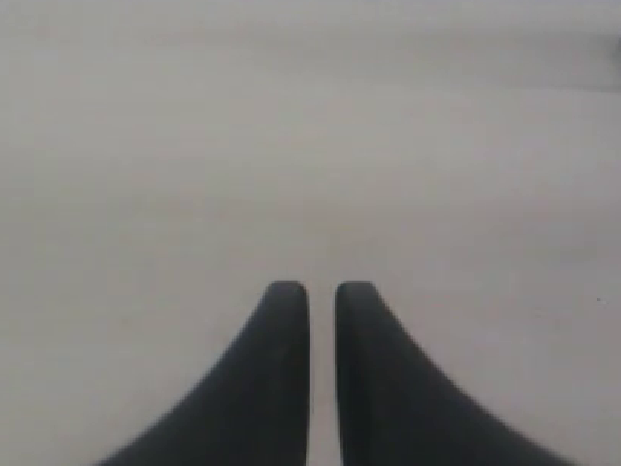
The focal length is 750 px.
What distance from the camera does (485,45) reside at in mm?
602

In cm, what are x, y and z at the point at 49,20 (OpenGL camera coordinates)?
(-22.0, 18.0, -63.0)

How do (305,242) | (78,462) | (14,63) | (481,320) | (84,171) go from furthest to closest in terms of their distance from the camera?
(14,63)
(84,171)
(305,242)
(481,320)
(78,462)

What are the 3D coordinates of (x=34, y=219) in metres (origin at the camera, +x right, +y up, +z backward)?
(-0.151, 0.008, -0.419)

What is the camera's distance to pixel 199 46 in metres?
0.595

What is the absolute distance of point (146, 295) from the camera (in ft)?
1.232

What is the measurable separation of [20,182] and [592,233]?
0.325 meters

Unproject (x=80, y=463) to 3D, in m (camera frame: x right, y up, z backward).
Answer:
(-0.091, -0.091, -0.312)

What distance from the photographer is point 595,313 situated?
363mm

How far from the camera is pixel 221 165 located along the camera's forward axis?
0.459 meters

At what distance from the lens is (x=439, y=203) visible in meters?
0.430

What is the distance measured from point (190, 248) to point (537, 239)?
0.608 feet

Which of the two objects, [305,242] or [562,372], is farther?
[305,242]

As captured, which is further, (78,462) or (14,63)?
(14,63)

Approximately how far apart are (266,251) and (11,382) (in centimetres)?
13.4

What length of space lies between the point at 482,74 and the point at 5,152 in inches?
13.30

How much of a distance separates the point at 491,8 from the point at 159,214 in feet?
1.299

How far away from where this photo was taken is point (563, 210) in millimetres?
424

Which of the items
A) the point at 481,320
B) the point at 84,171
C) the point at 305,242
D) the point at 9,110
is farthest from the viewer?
the point at 9,110

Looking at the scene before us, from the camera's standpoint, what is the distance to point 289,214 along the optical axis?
422mm

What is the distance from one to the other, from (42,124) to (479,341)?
316mm

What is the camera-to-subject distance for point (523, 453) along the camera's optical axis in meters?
0.070
